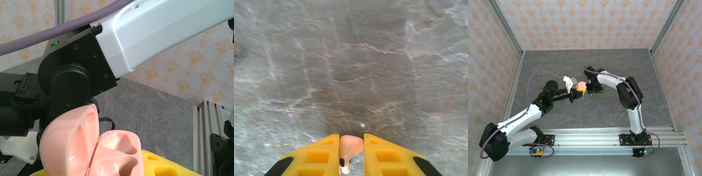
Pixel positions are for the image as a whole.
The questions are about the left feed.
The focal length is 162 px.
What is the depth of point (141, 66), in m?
0.73
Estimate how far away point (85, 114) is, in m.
0.07
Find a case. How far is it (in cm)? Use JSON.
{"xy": [114, 164], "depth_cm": 6.5}
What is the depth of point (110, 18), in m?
0.14
